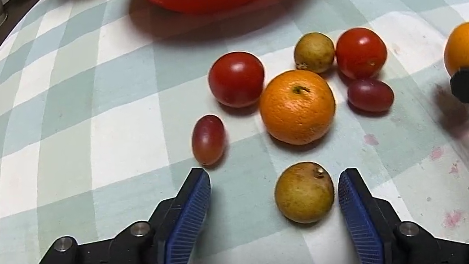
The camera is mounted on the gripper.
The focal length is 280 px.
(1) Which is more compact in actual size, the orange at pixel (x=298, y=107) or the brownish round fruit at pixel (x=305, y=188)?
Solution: brownish round fruit
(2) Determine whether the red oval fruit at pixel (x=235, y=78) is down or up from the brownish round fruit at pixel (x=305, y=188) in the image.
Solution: up
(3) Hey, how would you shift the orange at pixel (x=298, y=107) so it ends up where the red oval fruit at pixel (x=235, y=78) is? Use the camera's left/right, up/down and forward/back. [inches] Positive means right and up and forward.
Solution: (-1.2, 0.6, 0.6)
